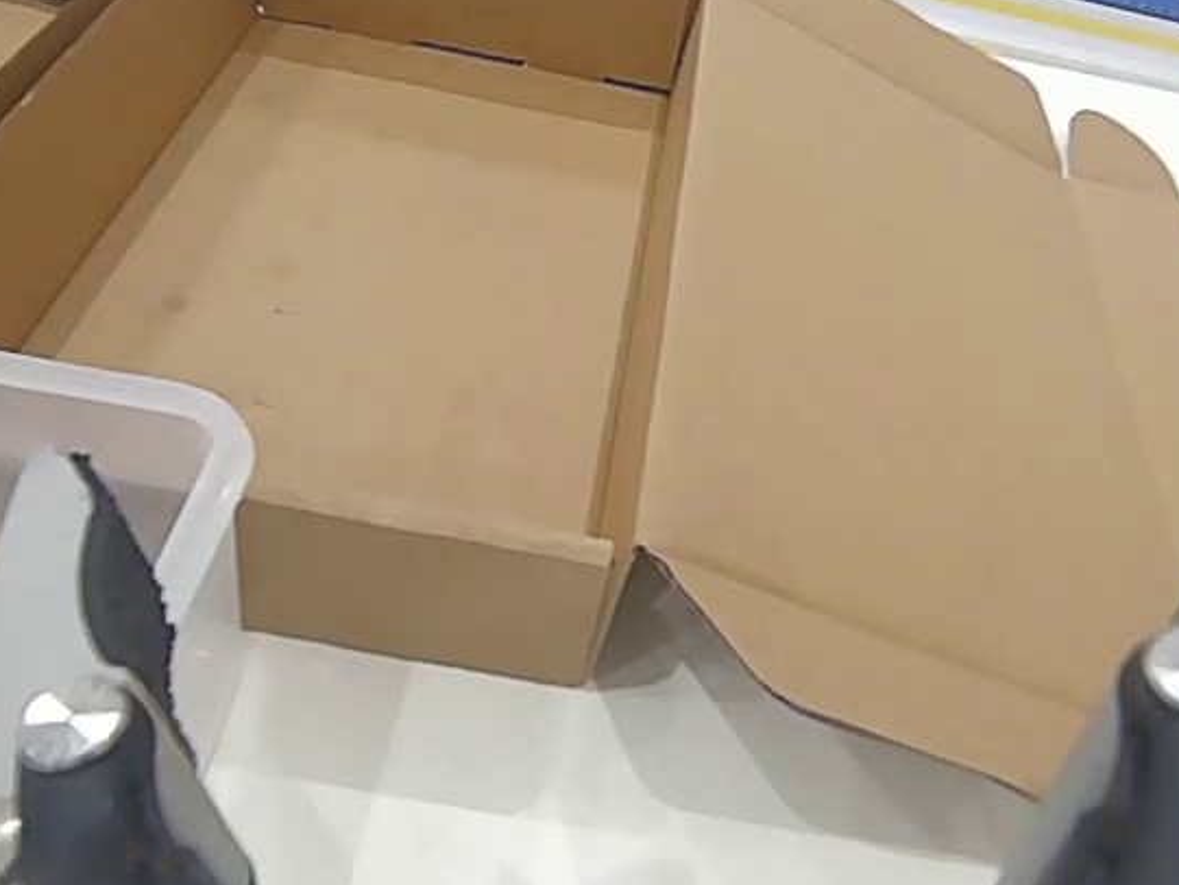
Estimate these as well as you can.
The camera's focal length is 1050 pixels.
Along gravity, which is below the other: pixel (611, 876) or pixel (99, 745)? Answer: Pixel (611, 876).
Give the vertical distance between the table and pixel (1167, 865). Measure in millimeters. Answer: Roughly 210 mm.
